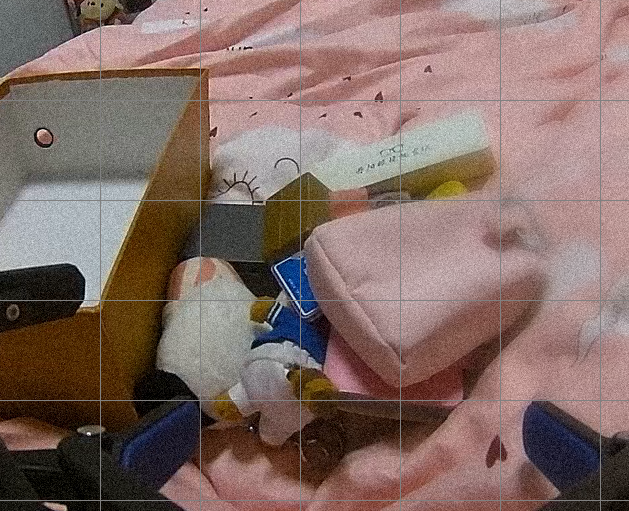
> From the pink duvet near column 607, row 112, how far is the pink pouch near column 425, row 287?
235 mm
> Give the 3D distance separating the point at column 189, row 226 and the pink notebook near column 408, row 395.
222 mm
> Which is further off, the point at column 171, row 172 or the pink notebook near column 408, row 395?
the point at column 171, row 172
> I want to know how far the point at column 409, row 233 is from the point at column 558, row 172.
116 mm
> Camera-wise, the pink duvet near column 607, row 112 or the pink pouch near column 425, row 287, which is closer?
the pink pouch
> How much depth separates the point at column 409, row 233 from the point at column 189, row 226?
126 mm
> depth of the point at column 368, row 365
244 mm
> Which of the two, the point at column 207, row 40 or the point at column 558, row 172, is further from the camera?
the point at column 207, row 40
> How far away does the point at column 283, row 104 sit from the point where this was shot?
545 mm
